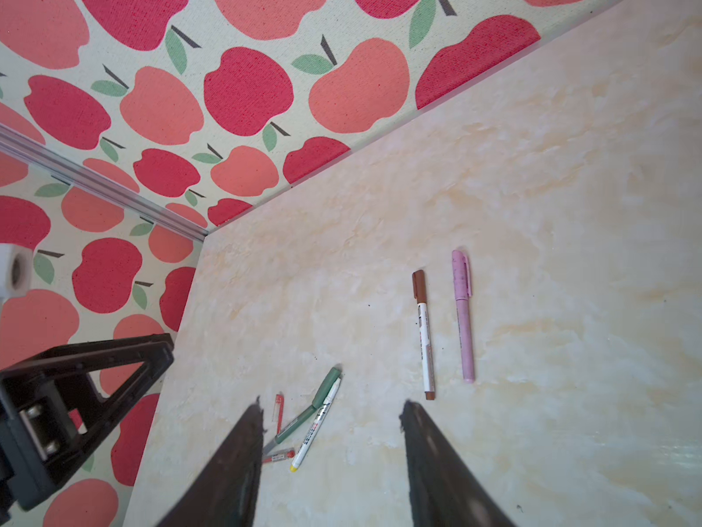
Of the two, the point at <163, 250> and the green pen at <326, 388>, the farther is the point at <163, 250>.
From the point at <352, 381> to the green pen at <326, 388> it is 3.8 cm.
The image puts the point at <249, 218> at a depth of 74.6 cm.
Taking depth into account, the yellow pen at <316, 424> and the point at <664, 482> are 32.3 cm apart.
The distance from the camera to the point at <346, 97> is 51.9 cm.
